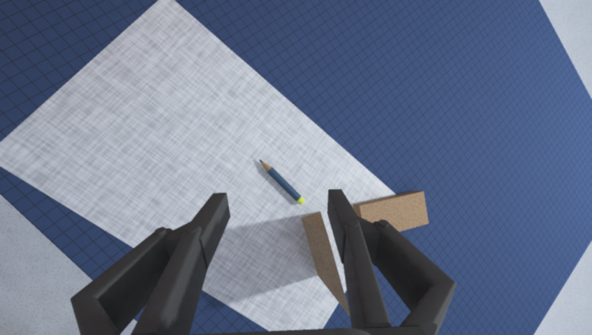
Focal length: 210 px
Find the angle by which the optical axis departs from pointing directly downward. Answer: 15 degrees
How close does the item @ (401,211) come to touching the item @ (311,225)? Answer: 2 in
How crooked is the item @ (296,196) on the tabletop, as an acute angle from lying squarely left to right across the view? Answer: 44 degrees
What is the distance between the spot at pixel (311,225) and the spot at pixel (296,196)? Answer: 2 in
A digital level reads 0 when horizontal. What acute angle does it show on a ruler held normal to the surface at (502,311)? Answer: 90 degrees
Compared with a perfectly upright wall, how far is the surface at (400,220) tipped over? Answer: 90 degrees
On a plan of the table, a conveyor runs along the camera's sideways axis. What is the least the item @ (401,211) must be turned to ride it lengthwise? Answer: 9 degrees
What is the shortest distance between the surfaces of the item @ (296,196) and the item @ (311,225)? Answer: 1 in
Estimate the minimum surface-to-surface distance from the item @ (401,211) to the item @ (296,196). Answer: 4 in
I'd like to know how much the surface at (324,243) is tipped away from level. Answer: 90 degrees
